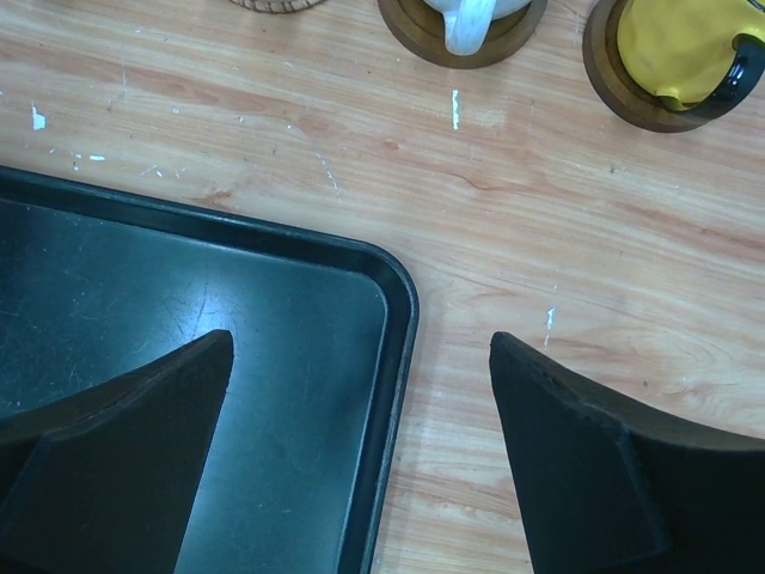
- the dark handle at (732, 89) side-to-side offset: 0.17 meters to the right
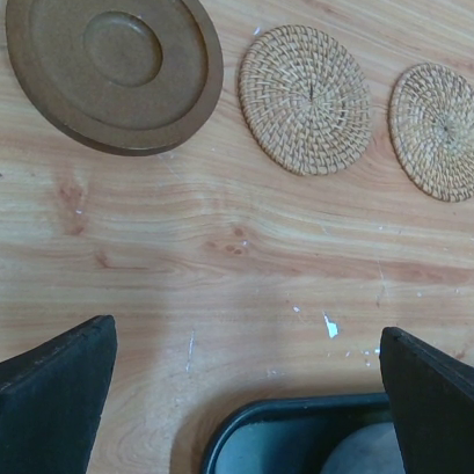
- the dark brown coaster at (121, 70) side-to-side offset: 0.07 meters to the left
